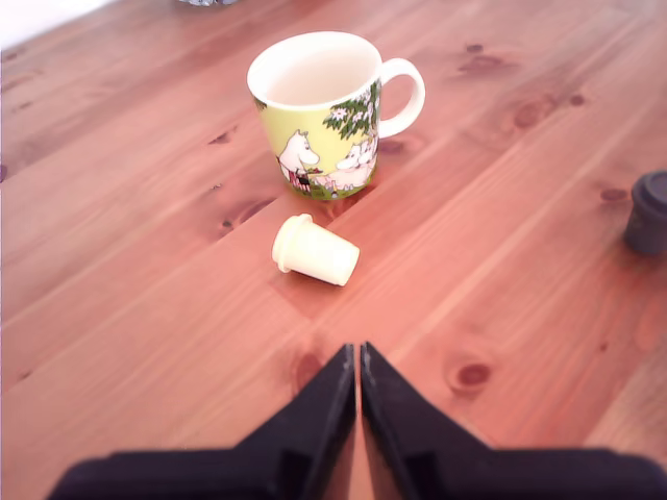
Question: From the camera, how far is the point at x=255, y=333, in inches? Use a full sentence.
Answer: The depth of the point at x=255, y=333 is 10.6 inches.

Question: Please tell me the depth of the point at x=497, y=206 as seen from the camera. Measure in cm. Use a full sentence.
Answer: The distance from the camera to the point at x=497, y=206 is 30.6 centimeters.

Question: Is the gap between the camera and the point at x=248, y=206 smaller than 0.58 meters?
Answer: Yep.

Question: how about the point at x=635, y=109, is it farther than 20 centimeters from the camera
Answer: Yep.

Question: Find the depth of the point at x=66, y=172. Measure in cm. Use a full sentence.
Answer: The z-distance from the camera to the point at x=66, y=172 is 38.0 centimeters.

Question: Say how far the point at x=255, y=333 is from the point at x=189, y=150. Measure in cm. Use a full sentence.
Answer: A string stretched from the point at x=255, y=333 to the point at x=189, y=150 would measure 18.5 centimeters.

